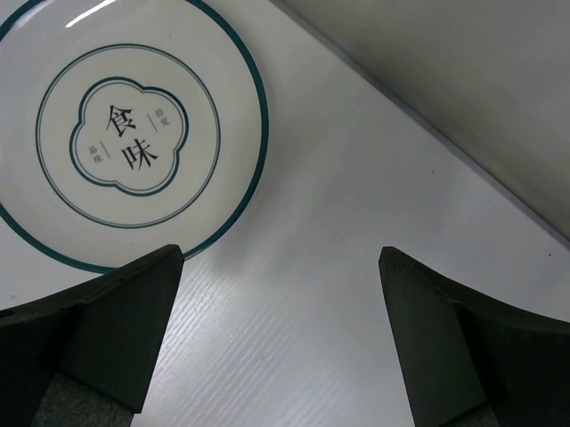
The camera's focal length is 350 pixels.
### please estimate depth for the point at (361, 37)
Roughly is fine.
approx. 0.22 m

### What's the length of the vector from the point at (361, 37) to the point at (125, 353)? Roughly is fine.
approx. 0.21 m

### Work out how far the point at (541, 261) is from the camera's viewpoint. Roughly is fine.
approx. 0.24 m

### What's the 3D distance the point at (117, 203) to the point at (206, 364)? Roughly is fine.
approx. 0.12 m

